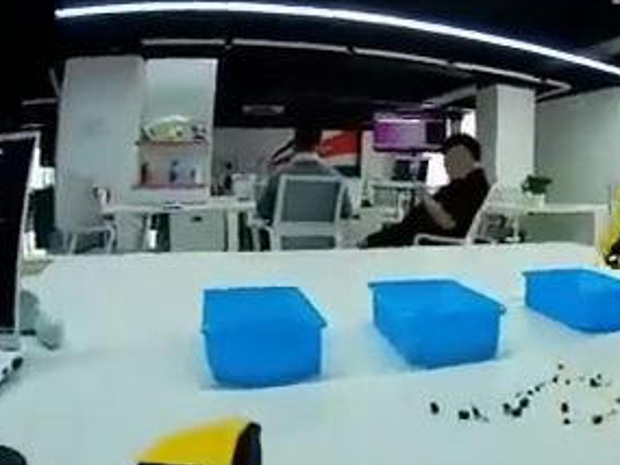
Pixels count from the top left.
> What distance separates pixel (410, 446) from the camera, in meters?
0.300 meters
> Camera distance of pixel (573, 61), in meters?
3.923 meters
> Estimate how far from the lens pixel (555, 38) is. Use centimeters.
371.7 centimeters
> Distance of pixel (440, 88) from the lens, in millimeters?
4883 millimeters
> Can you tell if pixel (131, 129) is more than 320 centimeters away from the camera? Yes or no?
yes
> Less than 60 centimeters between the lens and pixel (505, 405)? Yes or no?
yes
